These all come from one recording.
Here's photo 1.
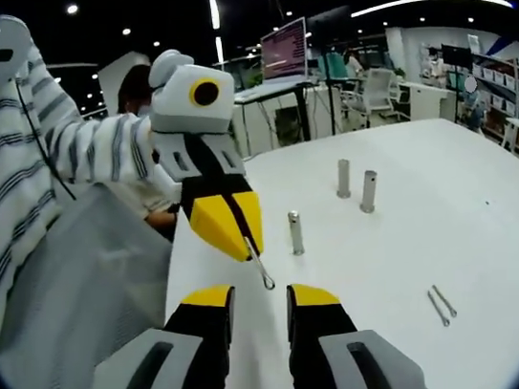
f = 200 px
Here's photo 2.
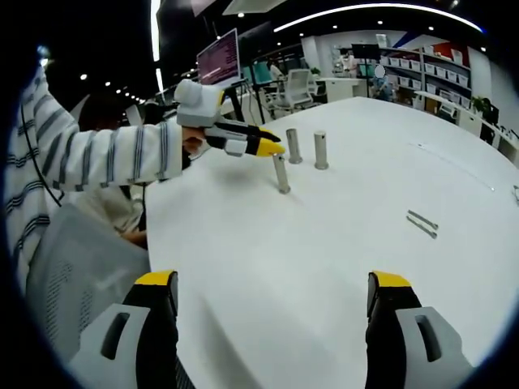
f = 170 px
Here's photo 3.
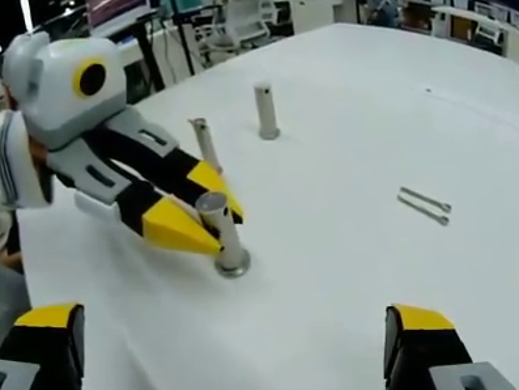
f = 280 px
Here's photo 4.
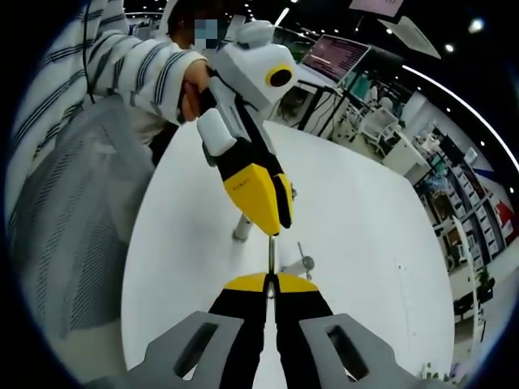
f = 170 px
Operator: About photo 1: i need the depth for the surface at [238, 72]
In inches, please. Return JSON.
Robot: {"result_in": 182.0}
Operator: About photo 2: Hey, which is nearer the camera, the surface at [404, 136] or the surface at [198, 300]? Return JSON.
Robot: {"result": "surface at [198, 300]"}
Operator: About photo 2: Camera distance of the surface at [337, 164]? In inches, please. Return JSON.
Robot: {"result_in": 11.5}
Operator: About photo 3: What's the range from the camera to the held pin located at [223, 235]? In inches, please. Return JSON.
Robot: {"result_in": 6.6}
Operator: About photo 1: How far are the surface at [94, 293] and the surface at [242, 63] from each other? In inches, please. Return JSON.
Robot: {"result_in": 224.4}
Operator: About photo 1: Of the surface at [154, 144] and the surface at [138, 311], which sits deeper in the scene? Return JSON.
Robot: {"result": "surface at [138, 311]"}
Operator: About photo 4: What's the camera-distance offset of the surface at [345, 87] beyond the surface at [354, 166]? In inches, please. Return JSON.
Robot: {"result_in": 36.9}
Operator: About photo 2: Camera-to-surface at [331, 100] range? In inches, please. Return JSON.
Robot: {"result_in": 110.5}
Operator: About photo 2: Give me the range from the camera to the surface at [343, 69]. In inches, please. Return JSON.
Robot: {"result_in": 125.0}
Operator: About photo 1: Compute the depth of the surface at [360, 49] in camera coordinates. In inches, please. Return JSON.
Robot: {"result_in": 150.5}
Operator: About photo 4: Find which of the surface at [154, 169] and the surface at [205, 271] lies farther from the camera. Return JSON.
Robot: {"result": "surface at [154, 169]"}
